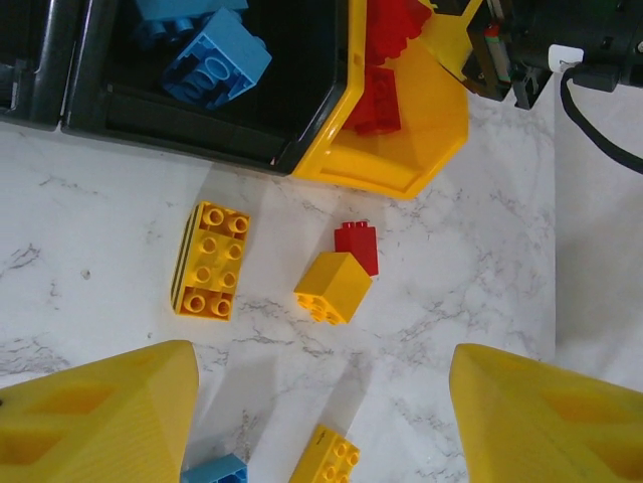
Does a leftward nudge carry the long yellow lego seen at <210, 261> toward the centre or away from the centre of the image? away from the centre
Which would survive longer if the image were gradually cropped from the right: the small red lego seen at <358, 245> or the long yellow lego seen at <210, 261>? the long yellow lego
